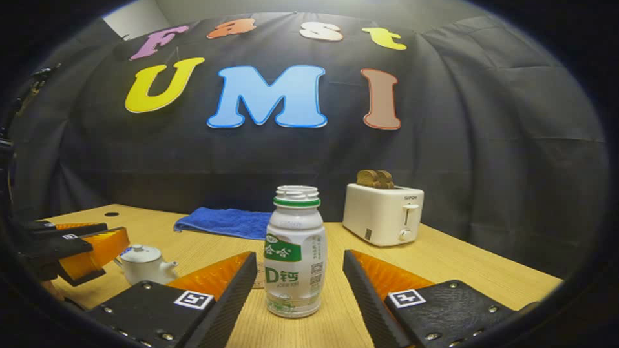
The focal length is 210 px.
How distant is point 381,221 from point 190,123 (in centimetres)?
62.6

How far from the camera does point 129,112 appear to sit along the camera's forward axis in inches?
22.29

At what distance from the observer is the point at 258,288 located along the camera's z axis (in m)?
0.229

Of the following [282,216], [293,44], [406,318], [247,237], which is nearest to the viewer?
[406,318]

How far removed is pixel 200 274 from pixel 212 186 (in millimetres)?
559

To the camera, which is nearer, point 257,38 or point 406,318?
point 406,318

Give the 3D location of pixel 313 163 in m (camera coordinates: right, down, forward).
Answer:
(0.011, -0.038, 0.617)

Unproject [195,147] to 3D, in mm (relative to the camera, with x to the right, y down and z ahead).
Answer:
(-348, -102, 588)

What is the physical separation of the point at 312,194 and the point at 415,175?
1.880 feet

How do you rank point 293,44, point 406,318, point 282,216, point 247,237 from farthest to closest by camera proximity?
point 293,44 → point 247,237 → point 282,216 → point 406,318

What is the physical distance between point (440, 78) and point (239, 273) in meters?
0.937

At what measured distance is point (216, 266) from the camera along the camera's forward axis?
0.108 m

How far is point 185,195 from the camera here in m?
0.598

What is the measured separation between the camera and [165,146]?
582 mm

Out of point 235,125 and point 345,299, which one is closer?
point 345,299

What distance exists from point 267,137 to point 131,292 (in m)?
0.580

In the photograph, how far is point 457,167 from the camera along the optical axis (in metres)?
0.643

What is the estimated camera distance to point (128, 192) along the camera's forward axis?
22.84 inches

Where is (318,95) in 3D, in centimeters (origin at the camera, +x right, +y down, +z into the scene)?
(3.2, -27.3, 61.3)

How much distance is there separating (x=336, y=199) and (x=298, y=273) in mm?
477

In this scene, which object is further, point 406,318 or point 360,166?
point 360,166

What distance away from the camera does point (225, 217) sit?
516mm

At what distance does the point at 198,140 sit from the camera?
23.12 inches
